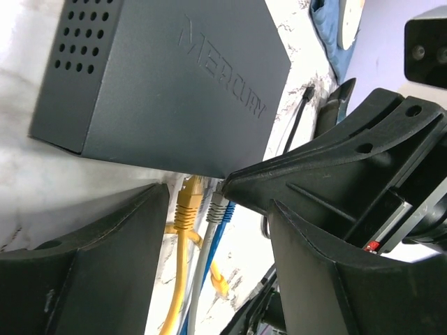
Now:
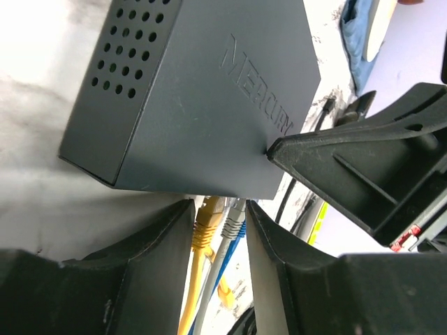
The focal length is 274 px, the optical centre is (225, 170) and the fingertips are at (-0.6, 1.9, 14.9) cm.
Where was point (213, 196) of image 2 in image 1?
[190, 177]
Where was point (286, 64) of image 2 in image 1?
[248, 46]
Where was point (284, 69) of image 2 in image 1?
[246, 51]
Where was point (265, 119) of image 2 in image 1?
[234, 100]
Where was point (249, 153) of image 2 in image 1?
[223, 131]
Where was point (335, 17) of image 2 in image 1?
[304, 5]
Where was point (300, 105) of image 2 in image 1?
[272, 89]
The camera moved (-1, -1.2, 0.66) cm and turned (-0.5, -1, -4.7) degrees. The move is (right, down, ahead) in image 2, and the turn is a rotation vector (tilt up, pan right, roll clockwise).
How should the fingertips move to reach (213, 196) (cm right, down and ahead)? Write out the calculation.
Same point in image 1: (190, 177)
Lens distortion: small
With the camera's turn undone = (190, 177) rotated by (0.5, 1, 4.7) degrees = (194, 172)
Parallax in y = 172 - 196 = -24 px
Pixels from centre = 172 - 170 = 2 px
Depth = (focal length * move down - pixels from centre * move ahead) / parallax = (274 * (-1.2) - 2 * 0.66) / (-24) = (-328.8 - 1.32) / (-24) = -330.12 / (-24) = 13.8 cm
Right of the camera = (x - centre x) * depth / focal length = (213 - 225) * 13.8 / 274 = -0.6 cm
Down from the camera = (y - centre y) * depth / focal length = (196 - 170) * 13.8 / 274 = 1.3 cm
From the fingertips = (right, down, depth) - fingertips = (-0.6, 1.3, 13.8) - (-0.6, 1.9, 14.9) = (0.0, -0.6, -1.1) cm
Between the fingers? maybe
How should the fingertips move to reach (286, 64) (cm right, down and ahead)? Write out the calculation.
Same point in image 1: (248, 46)
Lens distortion: small
With the camera's turn undone = (248, 46) rotated by (0.5, 1, 4.7) degrees = (263, 45)
Parallax in x = 263 - 286 = -23 px
Pixels from centre = 263 - 225 = 38 px
Depth = (focal length * move right - pixels from centre * move ahead) / parallax = (274 * (-1) - 38 * 0.66) / (-23) = (-274 - 25.08) / (-23) = -299.08 / (-23) = 13.0 cm
Right of the camera = (x - centre x) * depth / focal length = (286 - 225) * 13.0 / 274 = 2.9 cm
Down from the camera = (y - centre y) * depth / focal length = (64 - 170) * 13.0 / 274 = -5.0 cm
From the fingertips = (right, down, depth) - fingertips = (2.9, -5.0, 13.0) - (-0.6, 1.9, 14.9) = (3.5, -6.9, -1.9) cm
Between the fingers? no
